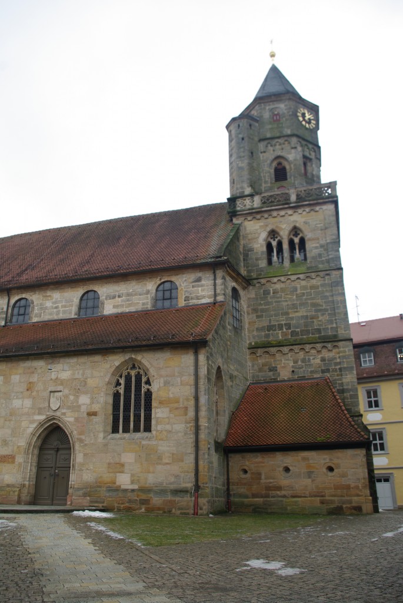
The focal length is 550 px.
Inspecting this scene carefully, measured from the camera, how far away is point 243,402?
20.6 meters

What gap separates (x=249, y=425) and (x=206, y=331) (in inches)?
157

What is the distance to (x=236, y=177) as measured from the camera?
26094 mm

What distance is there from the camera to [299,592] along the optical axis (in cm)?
591

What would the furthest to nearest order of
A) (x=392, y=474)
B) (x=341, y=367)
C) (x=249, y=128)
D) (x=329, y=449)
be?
(x=392, y=474) → (x=249, y=128) → (x=341, y=367) → (x=329, y=449)

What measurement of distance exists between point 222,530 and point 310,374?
33.9 ft

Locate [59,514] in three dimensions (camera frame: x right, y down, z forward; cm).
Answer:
(-393, 589, 1514)

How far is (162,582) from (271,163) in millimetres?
22755

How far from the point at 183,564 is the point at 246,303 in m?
15.9

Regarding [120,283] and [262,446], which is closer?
[262,446]

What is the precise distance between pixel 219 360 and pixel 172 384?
89.4 inches

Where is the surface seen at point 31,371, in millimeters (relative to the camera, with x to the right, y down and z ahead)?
(-5936, 2434, 19078)

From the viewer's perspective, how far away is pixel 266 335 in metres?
22.5

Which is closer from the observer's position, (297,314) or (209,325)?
(209,325)

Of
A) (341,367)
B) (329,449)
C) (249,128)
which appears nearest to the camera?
(329,449)

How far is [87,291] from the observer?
74.0 feet

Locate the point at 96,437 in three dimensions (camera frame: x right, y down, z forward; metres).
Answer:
(-3.39, 4.38, 17.58)

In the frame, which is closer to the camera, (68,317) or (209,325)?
(209,325)

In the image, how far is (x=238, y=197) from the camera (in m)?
25.2

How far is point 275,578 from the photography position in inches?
263

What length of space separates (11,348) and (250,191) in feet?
42.0

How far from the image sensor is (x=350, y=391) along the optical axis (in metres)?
20.6

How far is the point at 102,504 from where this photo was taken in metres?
16.8
